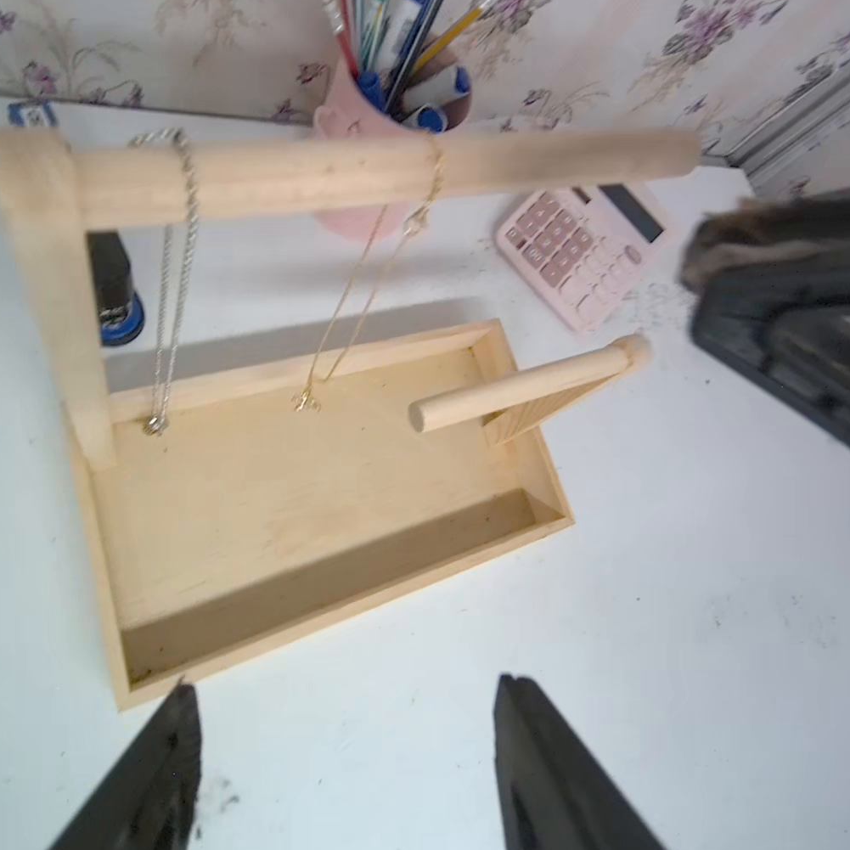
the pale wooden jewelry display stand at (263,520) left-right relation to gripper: Left.
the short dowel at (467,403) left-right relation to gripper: Right.
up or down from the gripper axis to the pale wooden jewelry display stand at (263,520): Down.
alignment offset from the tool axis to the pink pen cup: 9 millimetres to the left, 64 millimetres up.
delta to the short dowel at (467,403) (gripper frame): 50 millimetres to the right, 38 millimetres down, 169 millimetres forward.
